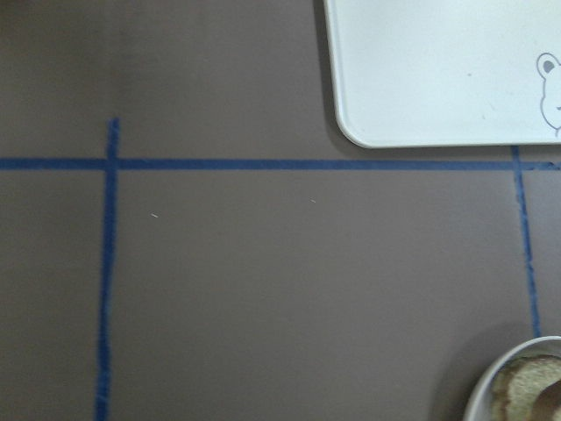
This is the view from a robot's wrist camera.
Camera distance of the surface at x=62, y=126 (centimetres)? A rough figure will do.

It's about 32 cm away.

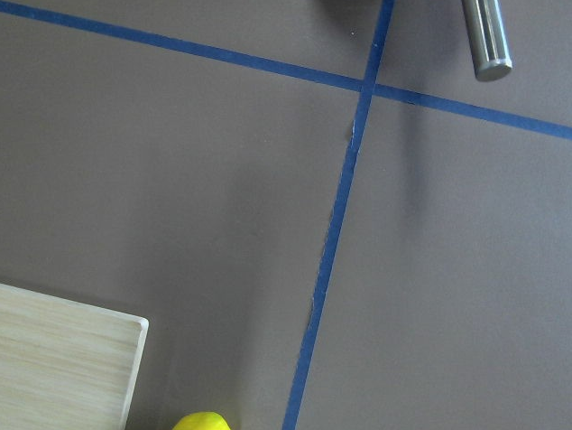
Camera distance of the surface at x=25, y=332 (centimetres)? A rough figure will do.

It's about 34 cm away.

